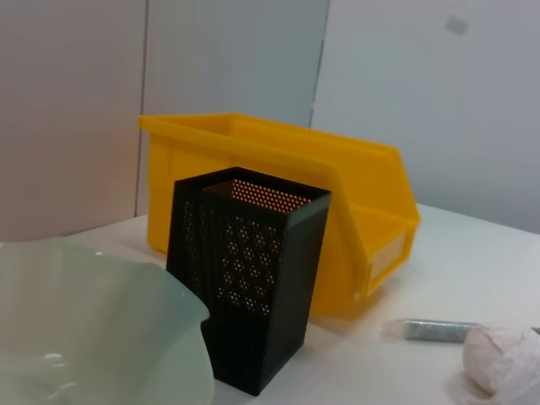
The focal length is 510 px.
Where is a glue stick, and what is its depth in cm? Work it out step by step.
Location: (439, 330)
Edges: (428, 342), (430, 320)
Span in the image = √((430 - 428)² + (342 - 320)²) = 22 px
Physical span ≈ 1.6 cm
Depth = focal length × physical span / span in the image = 510 × 1.6 / 22 = 37.1 cm
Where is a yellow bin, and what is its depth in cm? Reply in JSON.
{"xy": [337, 219], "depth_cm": 35.4}
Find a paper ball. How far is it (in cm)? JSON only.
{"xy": [504, 358], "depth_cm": 31.6}
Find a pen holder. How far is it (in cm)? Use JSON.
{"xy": [250, 286], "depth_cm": 27.8}
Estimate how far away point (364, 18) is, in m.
0.823
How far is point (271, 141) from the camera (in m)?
0.514
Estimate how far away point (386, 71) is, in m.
0.828
